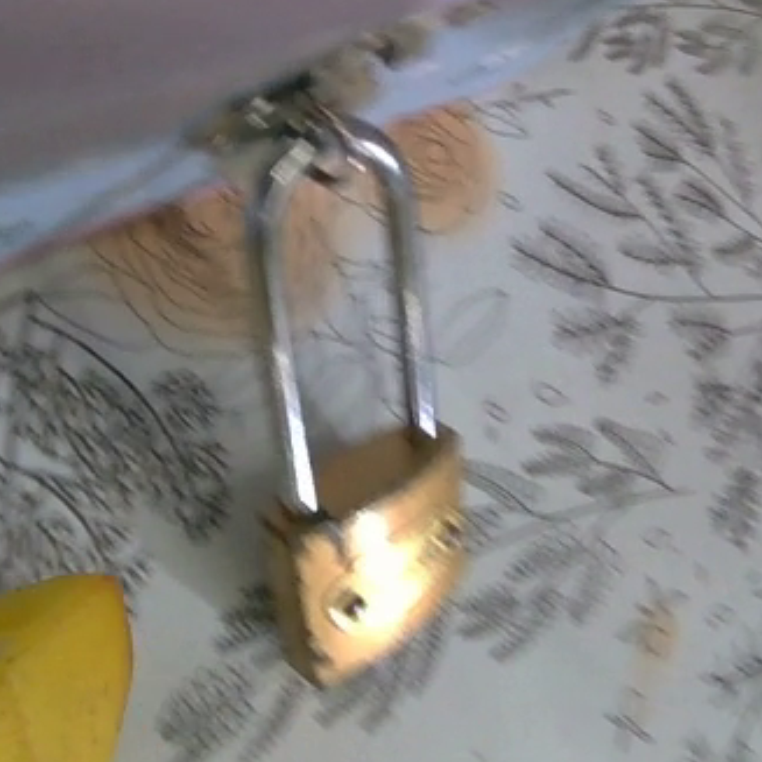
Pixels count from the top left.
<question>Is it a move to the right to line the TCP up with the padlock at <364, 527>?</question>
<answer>no</answer>
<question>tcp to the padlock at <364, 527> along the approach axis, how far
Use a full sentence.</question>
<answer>Only counting the approach direction, the padlock at <364, 527> is forward of the fingertip plane by 2.0cm.</answer>
